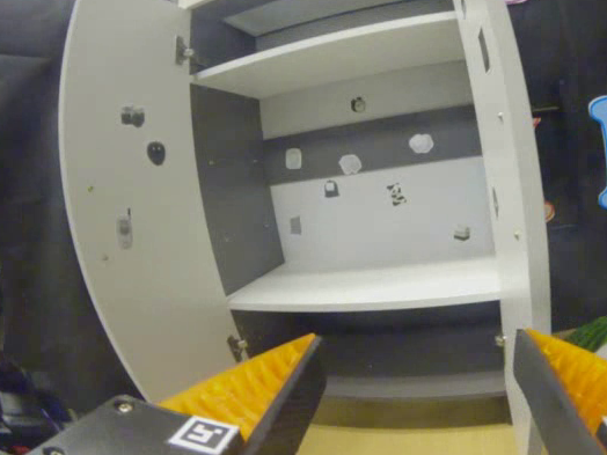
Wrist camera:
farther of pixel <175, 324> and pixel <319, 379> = pixel <175, 324>
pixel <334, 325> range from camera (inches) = 36.7
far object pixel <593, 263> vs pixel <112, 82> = pixel <593, 263>
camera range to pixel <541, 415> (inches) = 3.6
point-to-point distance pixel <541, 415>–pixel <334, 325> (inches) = 34.1
